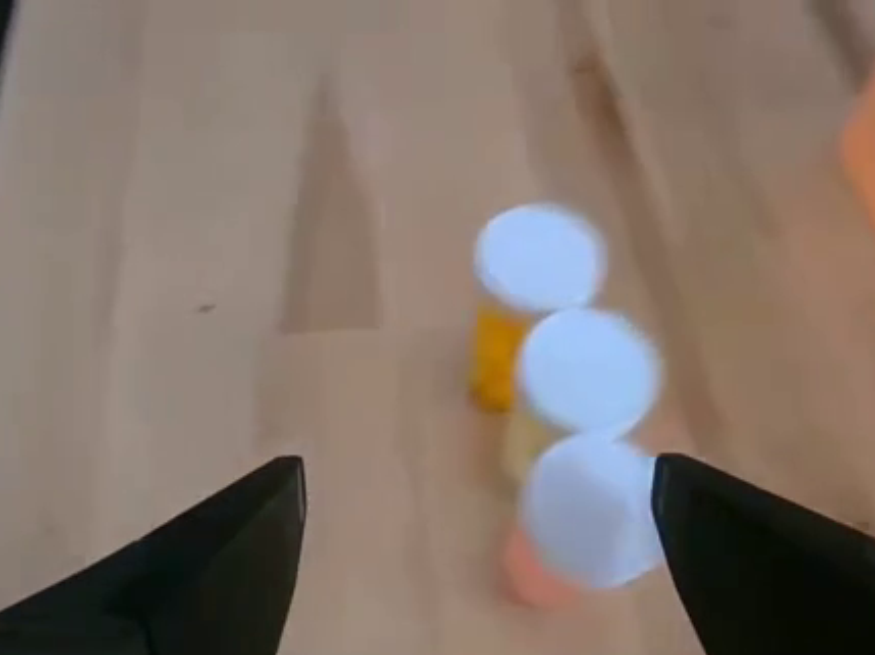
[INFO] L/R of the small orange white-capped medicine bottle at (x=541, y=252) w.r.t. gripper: Right
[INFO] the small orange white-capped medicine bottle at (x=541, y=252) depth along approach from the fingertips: 38 millimetres
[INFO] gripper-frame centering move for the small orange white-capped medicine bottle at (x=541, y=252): Right: 13 millimetres and up: 31 millimetres
